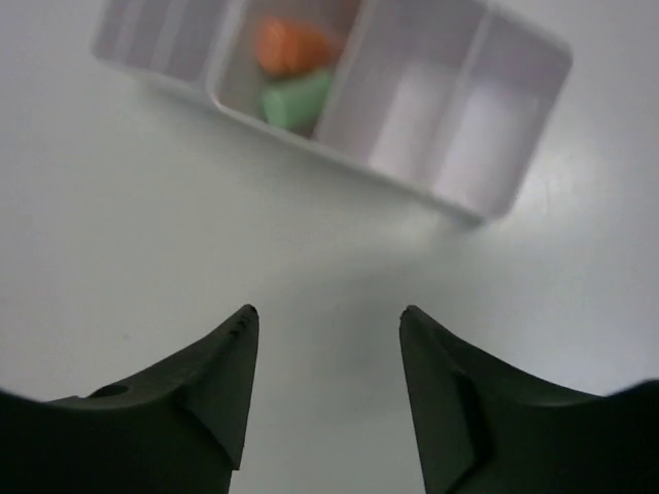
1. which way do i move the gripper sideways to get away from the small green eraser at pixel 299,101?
right
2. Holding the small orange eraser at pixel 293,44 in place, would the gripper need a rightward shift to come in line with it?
nope
